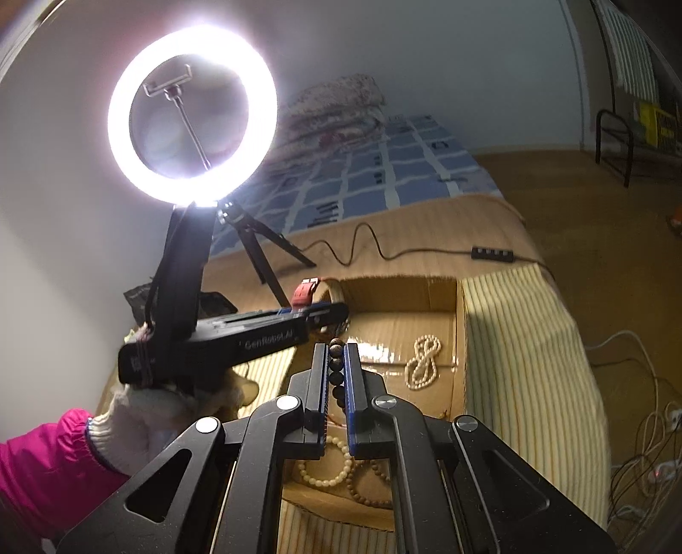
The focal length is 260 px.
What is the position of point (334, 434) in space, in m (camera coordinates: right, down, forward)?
(-0.001, 0.163, 0.251)

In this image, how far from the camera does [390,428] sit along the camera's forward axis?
0.230 ft

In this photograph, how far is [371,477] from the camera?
0.20 meters

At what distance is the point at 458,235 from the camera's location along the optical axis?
0.41 meters

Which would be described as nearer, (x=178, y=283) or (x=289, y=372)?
(x=178, y=283)

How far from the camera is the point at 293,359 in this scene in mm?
274

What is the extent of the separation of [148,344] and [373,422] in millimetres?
119

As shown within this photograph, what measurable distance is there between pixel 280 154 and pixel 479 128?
1172 millimetres

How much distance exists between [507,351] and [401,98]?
4.765 ft

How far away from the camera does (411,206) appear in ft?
1.72

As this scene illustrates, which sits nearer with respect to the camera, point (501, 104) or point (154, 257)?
point (154, 257)

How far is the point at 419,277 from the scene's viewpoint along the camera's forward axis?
0.29 m

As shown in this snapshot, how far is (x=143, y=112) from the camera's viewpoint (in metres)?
0.22

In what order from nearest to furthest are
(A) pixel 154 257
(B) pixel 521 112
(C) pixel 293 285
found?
(C) pixel 293 285, (A) pixel 154 257, (B) pixel 521 112

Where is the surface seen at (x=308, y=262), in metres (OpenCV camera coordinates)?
(-0.052, -0.040, 0.492)

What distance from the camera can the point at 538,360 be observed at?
8.58 inches

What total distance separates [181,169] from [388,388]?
0.39m
